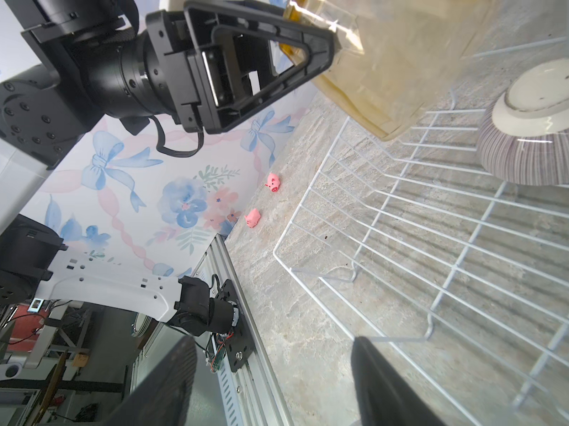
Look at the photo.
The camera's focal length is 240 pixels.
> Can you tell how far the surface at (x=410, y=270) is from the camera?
29.9 centimeters
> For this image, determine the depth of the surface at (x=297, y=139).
64.2 centimeters
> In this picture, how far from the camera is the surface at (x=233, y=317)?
50.3 centimeters
